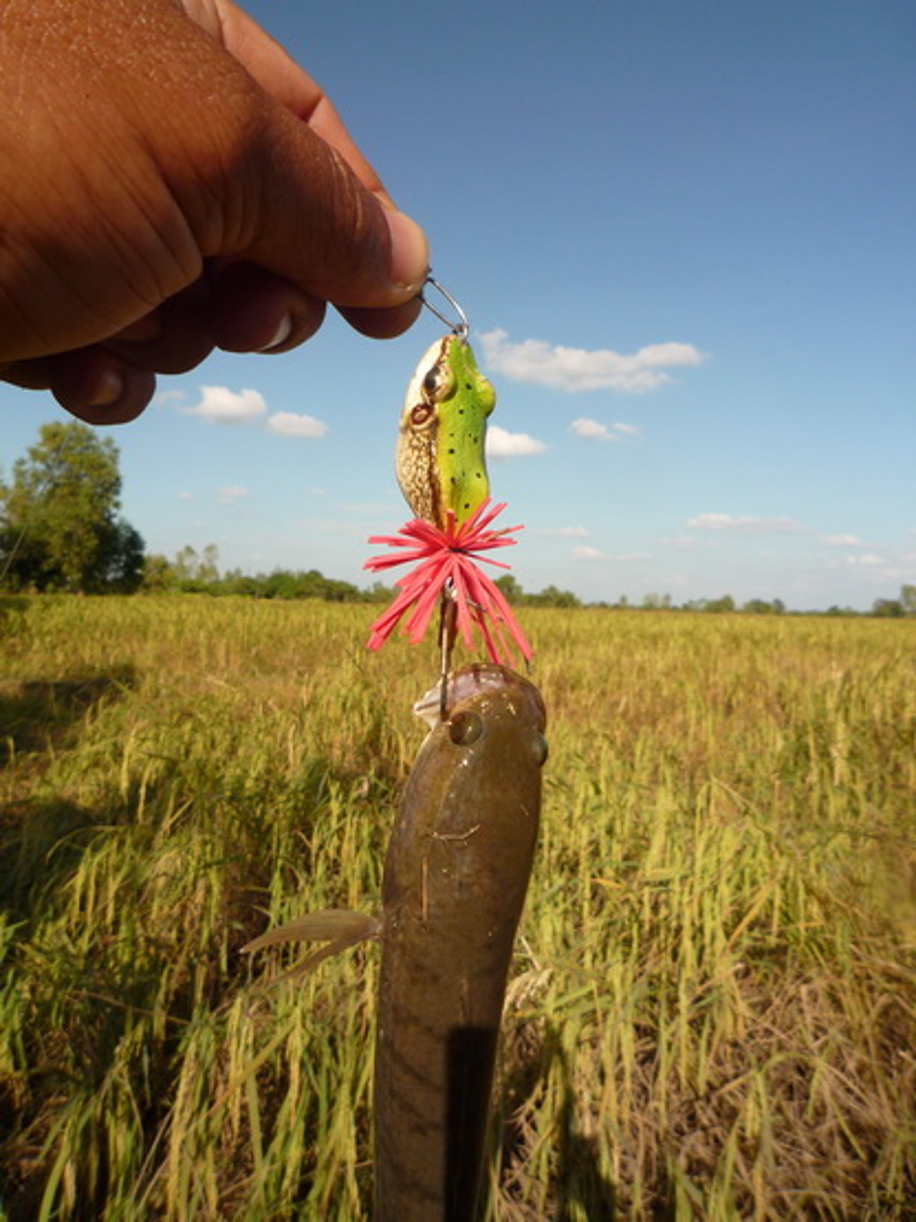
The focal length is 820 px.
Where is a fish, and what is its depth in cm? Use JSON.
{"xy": [448, 936], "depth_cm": 20.0}
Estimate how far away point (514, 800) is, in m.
0.203
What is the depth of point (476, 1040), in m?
0.202
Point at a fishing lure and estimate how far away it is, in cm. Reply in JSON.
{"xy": [450, 507], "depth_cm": 19.4}
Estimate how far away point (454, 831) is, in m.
0.201
